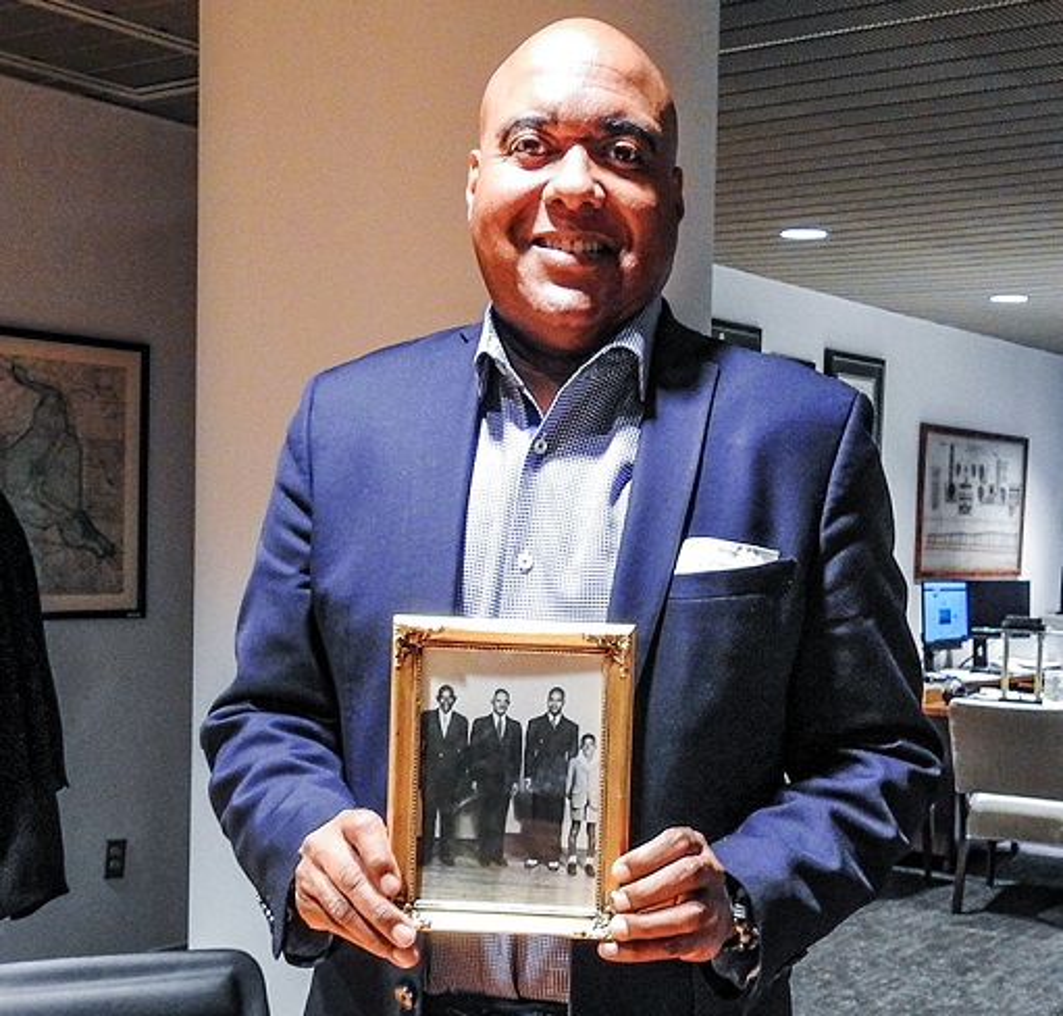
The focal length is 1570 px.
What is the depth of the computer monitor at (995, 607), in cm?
899.2
